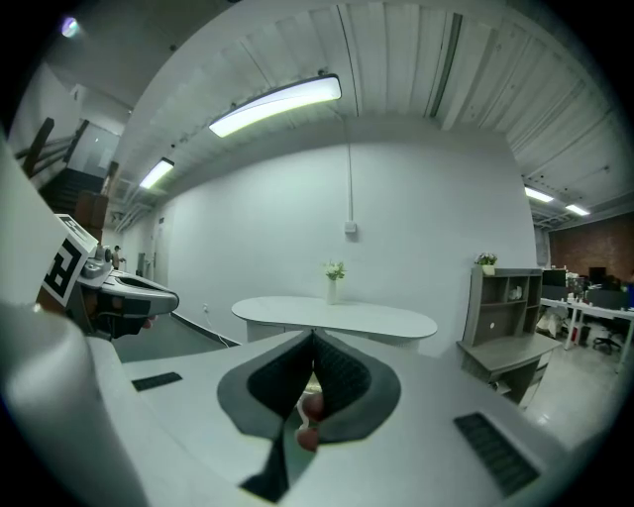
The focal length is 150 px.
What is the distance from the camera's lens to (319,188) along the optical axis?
123.7 cm

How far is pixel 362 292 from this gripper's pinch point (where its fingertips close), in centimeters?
106.9

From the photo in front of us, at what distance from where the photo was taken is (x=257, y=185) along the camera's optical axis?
143.0cm

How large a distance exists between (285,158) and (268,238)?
2.735 ft

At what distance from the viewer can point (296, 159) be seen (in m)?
1.321

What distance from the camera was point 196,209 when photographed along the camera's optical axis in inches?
68.09

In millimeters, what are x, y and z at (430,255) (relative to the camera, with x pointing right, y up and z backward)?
(837, -11, -963)

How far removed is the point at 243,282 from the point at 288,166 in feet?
4.082

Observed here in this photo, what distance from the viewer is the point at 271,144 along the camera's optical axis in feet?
4.677

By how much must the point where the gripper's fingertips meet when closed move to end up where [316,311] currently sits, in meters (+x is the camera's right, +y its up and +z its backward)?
(-0.002, -0.282, -0.739)

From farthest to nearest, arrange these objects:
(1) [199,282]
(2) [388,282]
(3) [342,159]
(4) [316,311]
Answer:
(1) [199,282]
(3) [342,159]
(2) [388,282]
(4) [316,311]

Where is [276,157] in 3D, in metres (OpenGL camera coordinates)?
(-0.434, 1.020, -1.389)

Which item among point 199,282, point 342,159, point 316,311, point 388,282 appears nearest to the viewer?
point 316,311

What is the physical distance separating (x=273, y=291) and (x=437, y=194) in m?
1.614

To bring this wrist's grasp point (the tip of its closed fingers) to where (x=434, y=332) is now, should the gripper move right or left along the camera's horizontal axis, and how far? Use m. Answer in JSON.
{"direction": "right", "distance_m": 0.511}

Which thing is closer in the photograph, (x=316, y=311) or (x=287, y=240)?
(x=316, y=311)

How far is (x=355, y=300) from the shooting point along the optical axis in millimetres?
1101

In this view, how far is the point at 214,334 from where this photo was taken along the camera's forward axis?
1516 mm

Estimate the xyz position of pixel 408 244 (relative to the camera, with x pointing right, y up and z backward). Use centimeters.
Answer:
(67.5, 7.8, -101.6)

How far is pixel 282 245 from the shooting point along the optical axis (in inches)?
51.19

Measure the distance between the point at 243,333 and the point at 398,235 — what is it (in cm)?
174.4

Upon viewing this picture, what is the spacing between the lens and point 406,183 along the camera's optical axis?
40.84 inches

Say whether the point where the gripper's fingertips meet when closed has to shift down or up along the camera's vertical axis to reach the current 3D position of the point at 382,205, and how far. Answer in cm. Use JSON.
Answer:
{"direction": "up", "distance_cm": 43.7}

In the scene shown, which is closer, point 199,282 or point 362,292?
point 362,292

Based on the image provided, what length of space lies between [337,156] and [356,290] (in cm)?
117.3

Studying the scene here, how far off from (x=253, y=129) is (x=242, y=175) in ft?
1.843

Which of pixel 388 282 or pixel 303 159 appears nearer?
pixel 388 282
